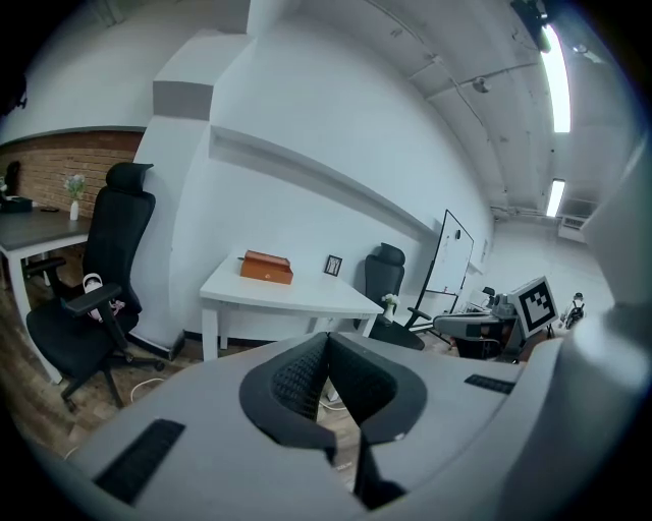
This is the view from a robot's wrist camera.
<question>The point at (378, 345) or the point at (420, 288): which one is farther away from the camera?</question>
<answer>the point at (420, 288)</answer>
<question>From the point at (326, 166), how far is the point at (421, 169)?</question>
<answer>roughly 44.9 inches</answer>
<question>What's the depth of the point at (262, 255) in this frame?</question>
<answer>roughly 35.4 inches</answer>
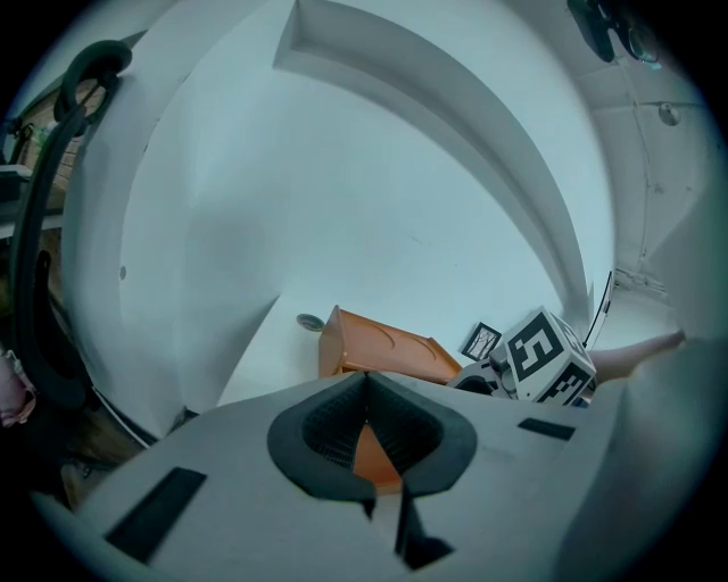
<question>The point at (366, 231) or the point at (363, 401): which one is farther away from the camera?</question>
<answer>the point at (366, 231)</answer>
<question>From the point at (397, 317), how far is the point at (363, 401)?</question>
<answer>roughly 18.7 inches</answer>
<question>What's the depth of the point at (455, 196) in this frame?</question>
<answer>roughly 18.6 inches</answer>
